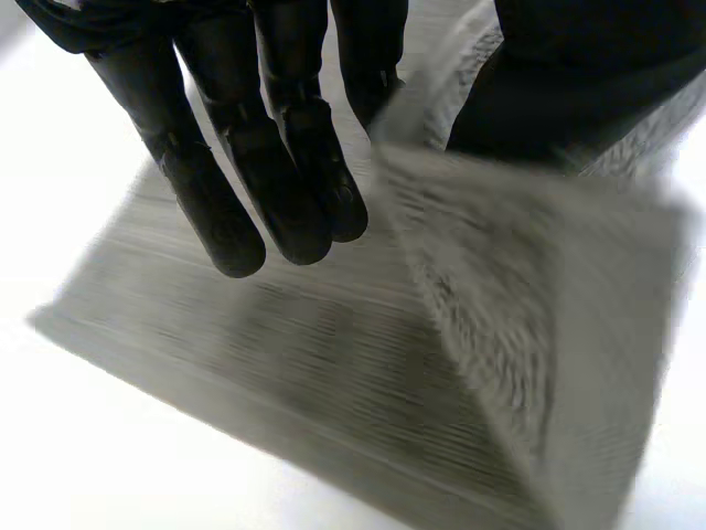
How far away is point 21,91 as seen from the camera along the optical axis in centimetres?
42.9

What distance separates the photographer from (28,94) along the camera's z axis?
0.42 metres
